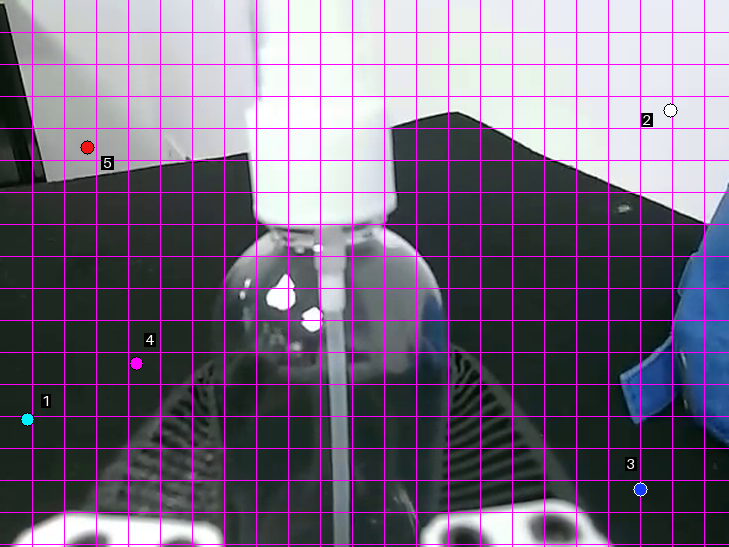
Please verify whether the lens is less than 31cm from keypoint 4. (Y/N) Y.
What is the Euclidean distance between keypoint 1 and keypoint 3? 19.1cm.
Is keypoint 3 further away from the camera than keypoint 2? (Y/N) N.
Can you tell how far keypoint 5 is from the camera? 121.0cm.
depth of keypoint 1 17.3cm.
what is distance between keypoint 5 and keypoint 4 118.3cm.
